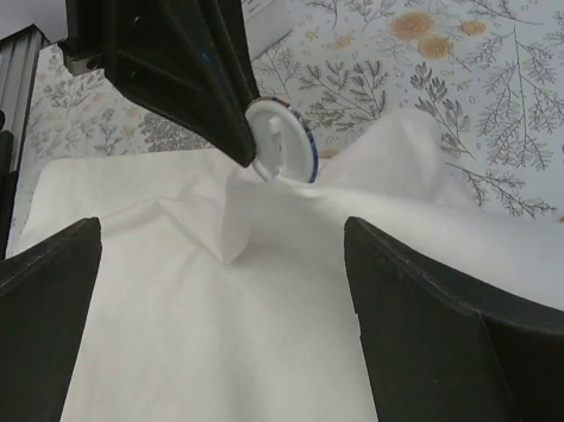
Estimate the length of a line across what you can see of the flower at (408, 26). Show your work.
True span: about 4.0 cm
Edges: (389, 26), (432, 26)
Apparent span = 432 - 389 = 43 px
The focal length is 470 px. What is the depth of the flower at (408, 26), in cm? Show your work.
Distance from the camera = focal length * true span / apparent span = 470 * 4.0 / 43 = 43.7 cm
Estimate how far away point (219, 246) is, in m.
0.390
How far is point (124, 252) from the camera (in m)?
0.423
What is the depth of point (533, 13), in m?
0.416
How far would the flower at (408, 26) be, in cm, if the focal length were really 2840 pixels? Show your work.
Distance from the camera = focal length * true span / apparent span = 2840 * 4.0 / 43 = 264.2 cm
